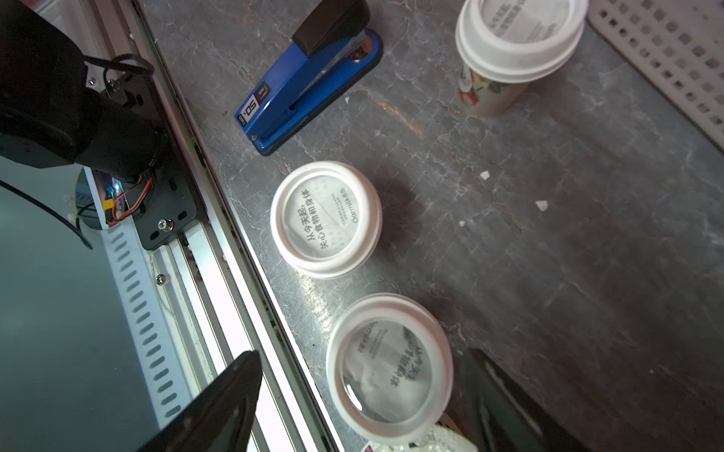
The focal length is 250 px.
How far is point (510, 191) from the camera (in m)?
0.211
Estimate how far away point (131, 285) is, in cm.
25.9
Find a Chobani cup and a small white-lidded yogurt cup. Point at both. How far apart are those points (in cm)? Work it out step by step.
Chobani cup: at (516, 38), depth ≈ 15.7 cm
Small white-lidded yogurt cup: at (325, 204), depth ≈ 16.8 cm
Offset in the image plane ≈ 15.3 cm
Depth offset = 16.8 - 15.7 = 1.1 cm
Total distance = √(offset in the image plane² + depth offset²) = √(15.3² + 1.1²) = 15.3 cm
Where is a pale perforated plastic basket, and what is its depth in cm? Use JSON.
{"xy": [652, 32], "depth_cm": 20.4}
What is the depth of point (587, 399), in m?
0.181
